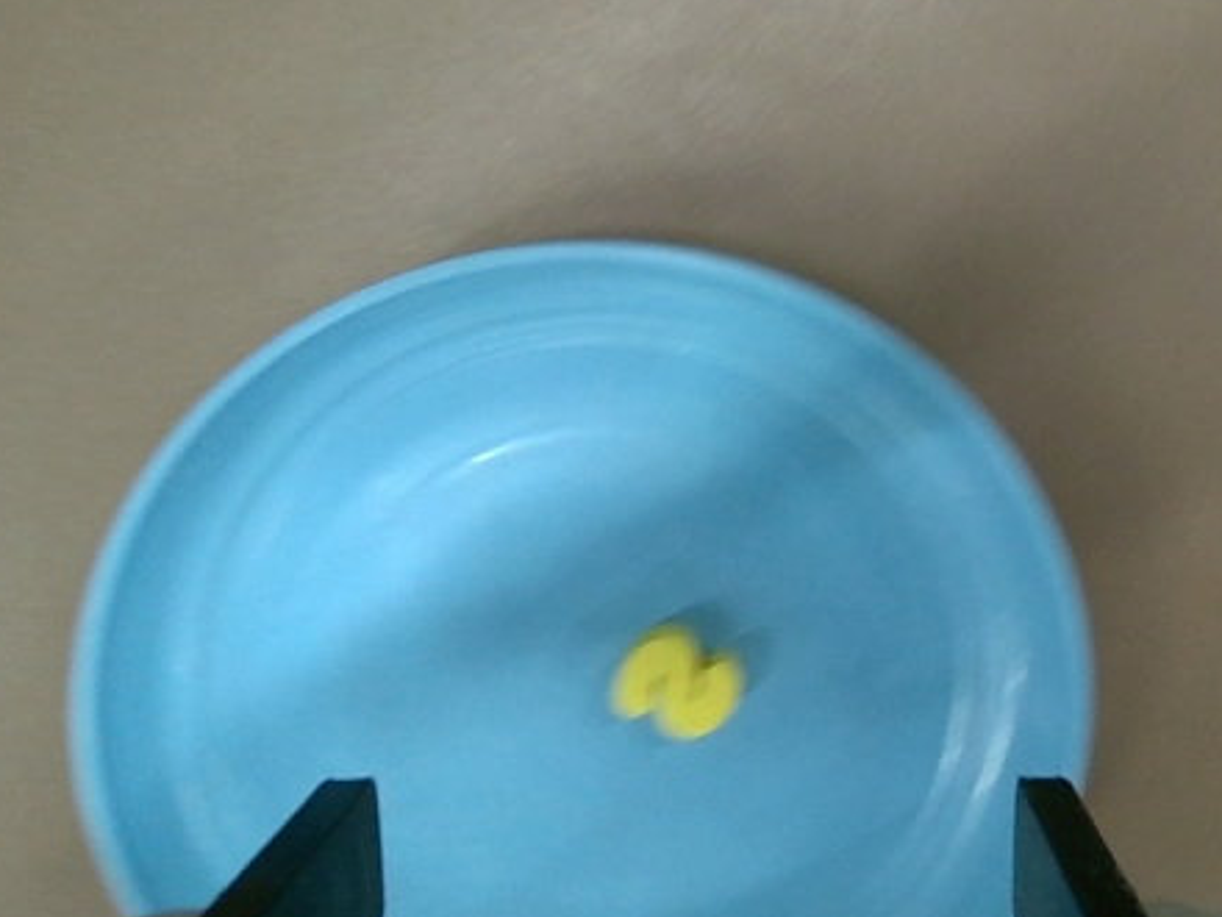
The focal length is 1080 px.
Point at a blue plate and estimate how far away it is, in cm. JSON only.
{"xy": [392, 562], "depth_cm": 21.7}
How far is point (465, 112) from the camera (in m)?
0.208
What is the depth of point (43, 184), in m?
0.204
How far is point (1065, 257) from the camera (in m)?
0.224
